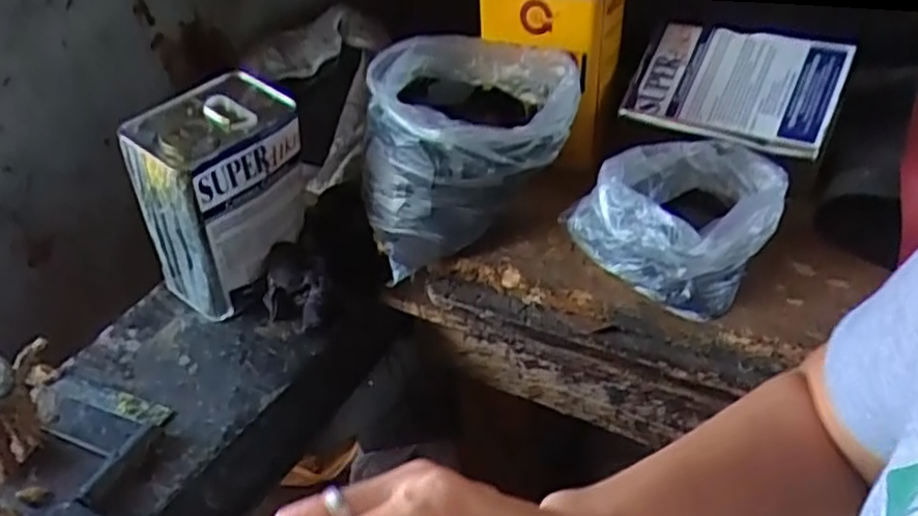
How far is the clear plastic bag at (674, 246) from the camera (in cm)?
75.4
